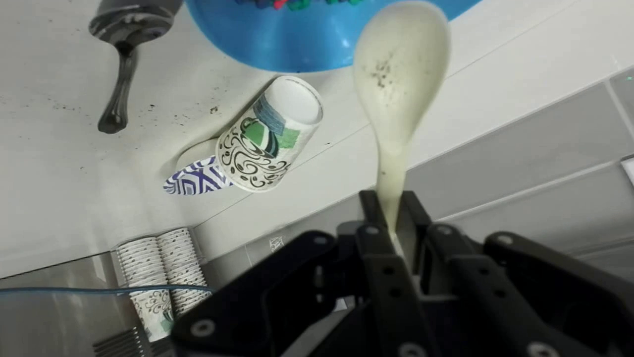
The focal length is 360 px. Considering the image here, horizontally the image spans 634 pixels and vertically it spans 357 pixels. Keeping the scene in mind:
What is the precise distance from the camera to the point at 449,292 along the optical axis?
0.104 m

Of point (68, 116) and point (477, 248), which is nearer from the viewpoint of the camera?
point (477, 248)

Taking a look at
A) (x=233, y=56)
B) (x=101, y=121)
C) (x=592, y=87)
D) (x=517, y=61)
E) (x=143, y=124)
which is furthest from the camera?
(x=517, y=61)

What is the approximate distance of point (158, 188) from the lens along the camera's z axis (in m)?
0.561

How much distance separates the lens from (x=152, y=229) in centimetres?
85.9

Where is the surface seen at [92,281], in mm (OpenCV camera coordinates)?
(-549, 247, 879)

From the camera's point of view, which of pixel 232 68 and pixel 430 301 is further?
pixel 232 68

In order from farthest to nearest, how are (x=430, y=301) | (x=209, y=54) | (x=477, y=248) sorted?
(x=209, y=54)
(x=477, y=248)
(x=430, y=301)

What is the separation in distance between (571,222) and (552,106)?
0.543 feet

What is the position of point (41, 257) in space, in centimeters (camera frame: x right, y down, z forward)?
(-55.3, 15.5, 72.3)

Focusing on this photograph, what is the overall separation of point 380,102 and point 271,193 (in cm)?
71.6

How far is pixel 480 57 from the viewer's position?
538 mm

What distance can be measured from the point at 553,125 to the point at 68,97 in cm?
56.7

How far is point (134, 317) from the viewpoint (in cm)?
92.2

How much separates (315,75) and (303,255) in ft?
0.987

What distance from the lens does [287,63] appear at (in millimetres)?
202

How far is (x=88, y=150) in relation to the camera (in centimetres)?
35.5

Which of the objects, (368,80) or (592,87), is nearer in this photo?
(368,80)

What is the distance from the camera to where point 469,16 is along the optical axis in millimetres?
387

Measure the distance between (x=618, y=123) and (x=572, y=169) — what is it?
0.253ft

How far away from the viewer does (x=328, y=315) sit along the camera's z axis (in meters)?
0.122

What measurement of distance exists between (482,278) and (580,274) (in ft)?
0.104

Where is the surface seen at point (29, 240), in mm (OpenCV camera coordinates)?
(-461, 97, 578)
